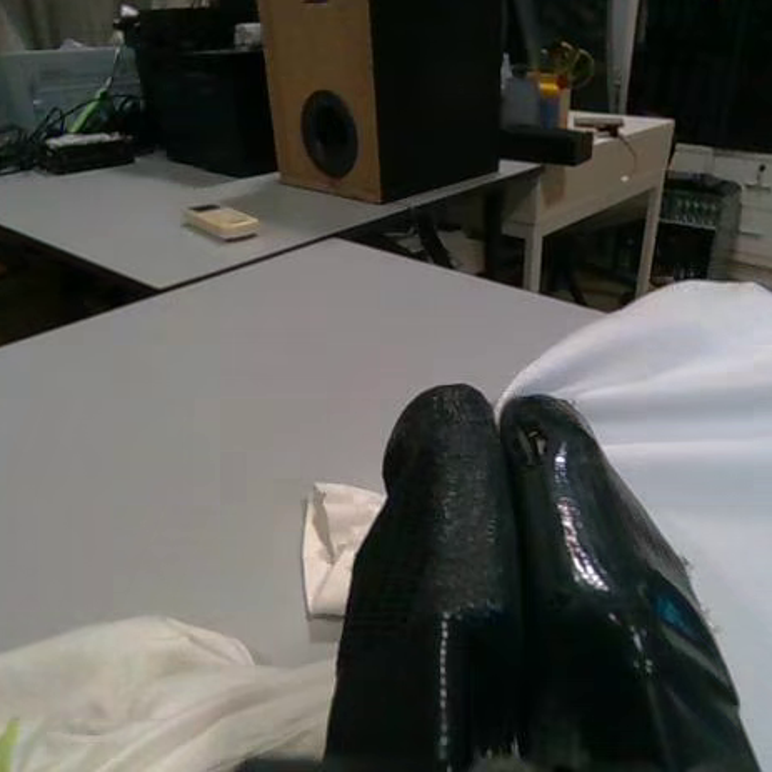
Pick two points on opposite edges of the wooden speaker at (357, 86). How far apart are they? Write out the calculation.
True span ≈ 32.9 cm
Edge pixels: (269, 86), (497, 86)
Apparent span = 497 − 269 = 228 px
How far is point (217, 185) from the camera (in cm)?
99.3
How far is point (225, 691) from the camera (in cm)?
23.8
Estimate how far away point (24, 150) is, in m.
1.095
